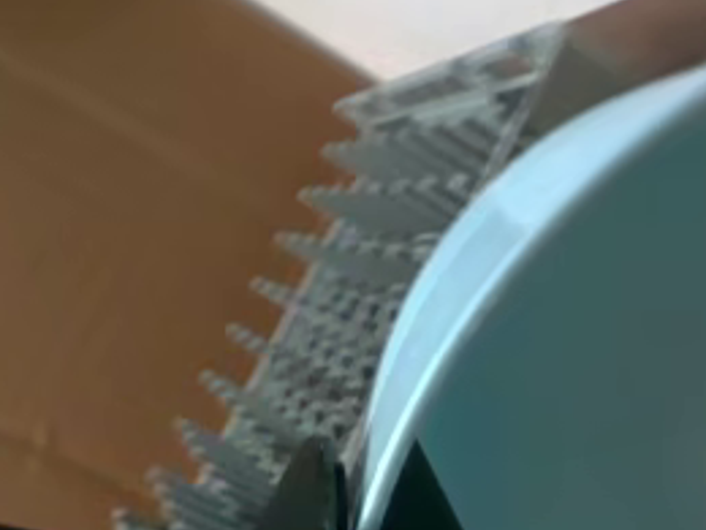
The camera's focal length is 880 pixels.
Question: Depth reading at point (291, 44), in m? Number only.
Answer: 1.128

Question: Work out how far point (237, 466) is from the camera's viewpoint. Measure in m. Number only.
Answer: 0.840

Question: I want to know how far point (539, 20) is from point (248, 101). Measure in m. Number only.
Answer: 0.436

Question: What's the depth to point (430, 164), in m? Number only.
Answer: 0.649

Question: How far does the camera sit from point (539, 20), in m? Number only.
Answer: 0.799

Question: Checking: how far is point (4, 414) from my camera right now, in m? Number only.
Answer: 1.027

